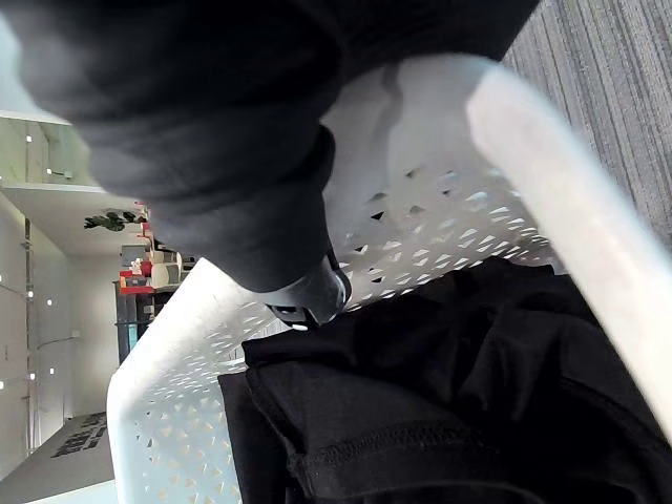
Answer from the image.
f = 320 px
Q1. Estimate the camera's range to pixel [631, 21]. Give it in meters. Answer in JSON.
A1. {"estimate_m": 0.492}

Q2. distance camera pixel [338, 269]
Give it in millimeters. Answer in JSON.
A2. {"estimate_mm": 102}

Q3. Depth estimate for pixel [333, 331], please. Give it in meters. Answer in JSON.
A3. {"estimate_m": 0.142}

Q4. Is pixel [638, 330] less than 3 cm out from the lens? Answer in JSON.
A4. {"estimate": false}

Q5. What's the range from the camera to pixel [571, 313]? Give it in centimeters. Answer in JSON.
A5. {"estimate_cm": 11.6}

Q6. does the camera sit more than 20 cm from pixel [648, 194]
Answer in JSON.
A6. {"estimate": true}

